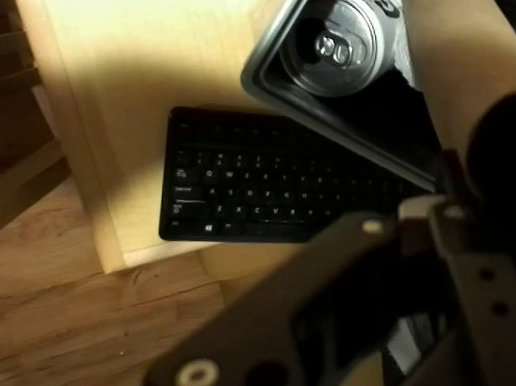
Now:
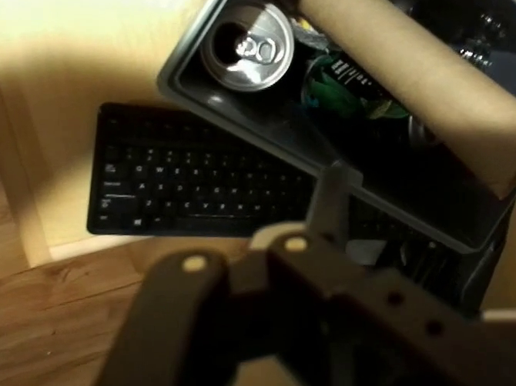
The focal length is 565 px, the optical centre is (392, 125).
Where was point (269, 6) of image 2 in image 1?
[353, 0]
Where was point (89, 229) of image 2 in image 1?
[162, 235]
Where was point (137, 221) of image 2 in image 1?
[208, 227]
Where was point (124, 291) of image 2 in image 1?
[192, 293]
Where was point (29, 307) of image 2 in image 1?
[102, 308]
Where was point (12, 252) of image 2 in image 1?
[86, 255]
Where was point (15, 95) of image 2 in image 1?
[89, 101]
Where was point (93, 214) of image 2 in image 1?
[165, 220]
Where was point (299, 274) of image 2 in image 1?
on the gripper
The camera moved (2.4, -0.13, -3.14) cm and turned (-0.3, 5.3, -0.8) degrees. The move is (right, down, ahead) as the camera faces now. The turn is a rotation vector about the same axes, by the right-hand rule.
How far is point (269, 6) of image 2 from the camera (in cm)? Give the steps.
Same point in image 1: (353, 0)
Lens distortion: small
With the camera's turn undone = (353, 0) rotated by (0.3, -5.3, 0.8) degrees = (302, -5)
Shift in x = 302 - 269 = 33 px
Pixels from centre = 302 - 392 = -90 px
Depth = (focal length × move right - pixels from centre × move ahead) / shift = (565 × 2.4 - (-90) × (-3.14)) / 33 = (1356 - 282.6) / 33 = 1073.4 / 33 = 32.5 cm
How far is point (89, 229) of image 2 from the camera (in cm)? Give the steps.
Same point in image 1: (162, 235)
Lens distortion: small
With the camera's turn undone = (162, 235) rotated by (0.3, -5.3, 0.8) degrees = (97, 233)
Shift in x = 97 - 89 = 8 px, too small to triangulate
Depth ≈ 59.9 cm
